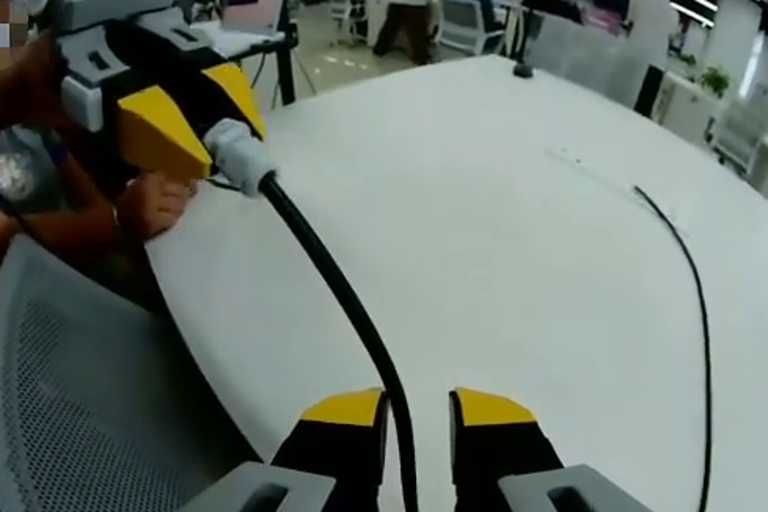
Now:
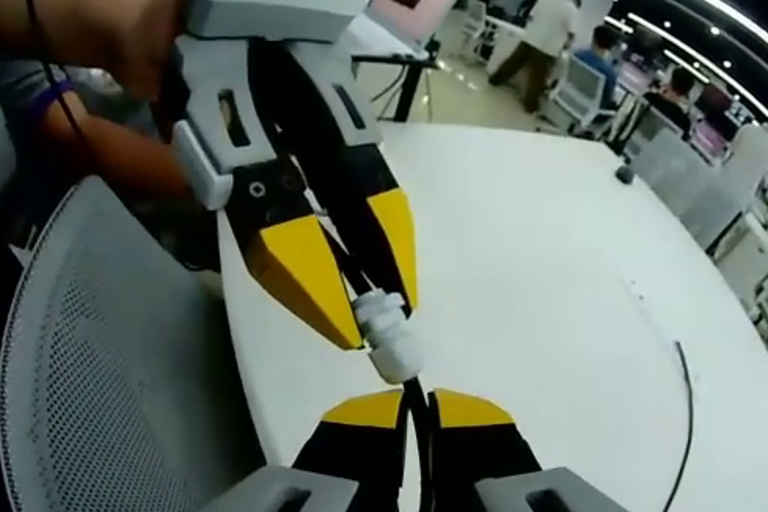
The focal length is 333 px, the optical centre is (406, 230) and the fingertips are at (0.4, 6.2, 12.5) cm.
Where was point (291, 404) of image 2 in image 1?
[263, 371]
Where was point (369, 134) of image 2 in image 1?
[202, 42]
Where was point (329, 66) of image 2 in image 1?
[165, 21]
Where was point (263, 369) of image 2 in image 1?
[222, 341]
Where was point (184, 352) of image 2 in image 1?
[147, 371]
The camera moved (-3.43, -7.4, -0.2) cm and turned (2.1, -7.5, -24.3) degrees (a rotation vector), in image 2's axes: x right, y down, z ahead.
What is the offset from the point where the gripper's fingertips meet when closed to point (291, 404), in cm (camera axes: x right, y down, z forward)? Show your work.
Match in image 1: (263, 371)
Lens distortion: too large to triangulate
Depth: about 24.2 cm
Right of the camera: about -9.7 cm
Down from the camera: about 14.8 cm
From the fingertips = (right, down, depth) - fingertips = (-9.7, 14.8, 24.2) - (0.4, 6.2, 12.5) = (-10.1, 8.6, 11.7) cm
Between the fingers? no
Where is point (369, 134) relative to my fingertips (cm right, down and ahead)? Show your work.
Match in image 1: (202, 42)
Lens distortion: too large to triangulate
Depth: about 13.7 cm
Right of the camera: about -1.5 cm
Down from the camera: about -4.1 cm
From the fingertips = (right, down, depth) - fingertips = (-1.5, -4.1, 13.7) - (0.4, 6.2, 12.5) = (-1.9, -10.3, 1.2) cm
Between the fingers? no
